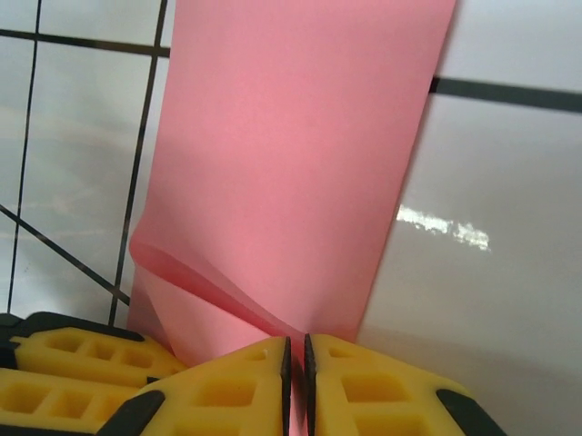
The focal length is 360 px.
Compute the depth of the paper at pixel (291, 136) in camera coordinates.
=> 10.4 cm
i need the depth for the bench at pixel (509, 182)
=> 7.6 cm
Tell me the distance from the viewpoint to the point at (102, 291).
=> 16.0 cm
In this picture, how far from the camera is the point at (247, 252)?
=> 11.4 cm
For this image, determine the depth of the point at (146, 365).
=> 12.6 cm
Of the point at (52, 283) and the point at (486, 286), which one is farther from the camera?
=> the point at (52, 283)
